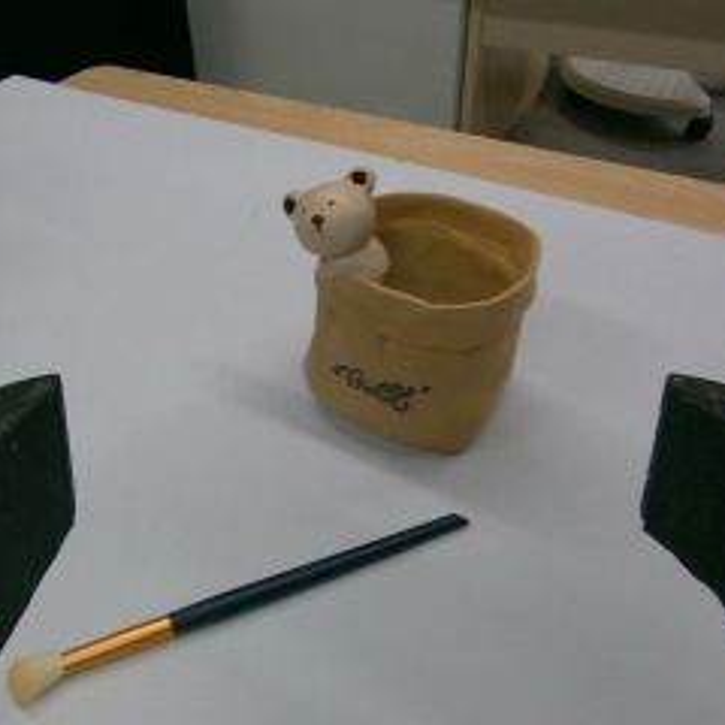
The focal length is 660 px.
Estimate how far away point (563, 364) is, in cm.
28.9
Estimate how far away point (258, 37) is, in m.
1.588
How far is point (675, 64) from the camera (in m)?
1.210
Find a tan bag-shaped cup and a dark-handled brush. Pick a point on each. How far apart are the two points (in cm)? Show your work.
Tan bag-shaped cup: pixel (424, 336), depth ≈ 21.7 cm
Dark-handled brush: pixel (243, 605), depth ≈ 21.7 cm
Gap across the image ≈ 10.7 cm
Depth gap = 21.7 − 21.7 = 0.0 cm
Distance = √(gap across the image² + depth gap²) = √(10.7² + 0.0²) = 10.7 cm
